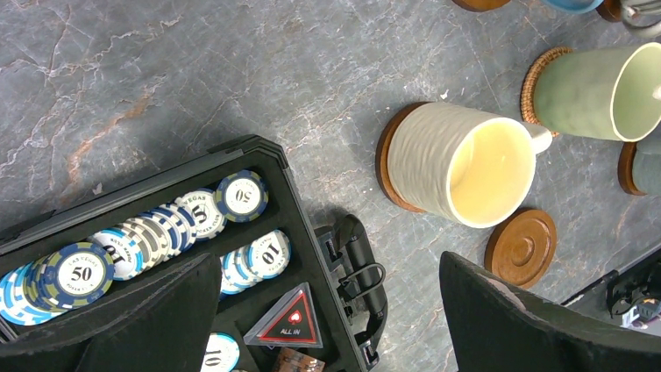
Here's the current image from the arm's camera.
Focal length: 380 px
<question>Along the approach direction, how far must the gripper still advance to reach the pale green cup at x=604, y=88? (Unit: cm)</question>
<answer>About 21.6 cm, forward only.</answer>
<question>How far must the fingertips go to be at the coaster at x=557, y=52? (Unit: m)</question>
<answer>It measures 0.406 m.</answer>
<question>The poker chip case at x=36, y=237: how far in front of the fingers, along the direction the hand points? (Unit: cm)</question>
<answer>Approx. 5.4 cm.</answer>
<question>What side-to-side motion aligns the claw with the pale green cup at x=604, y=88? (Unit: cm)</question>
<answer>It's 24.6 cm to the right.</answer>
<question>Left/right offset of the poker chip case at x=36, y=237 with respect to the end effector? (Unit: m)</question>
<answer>It comes to 0.178 m to the left.</answer>
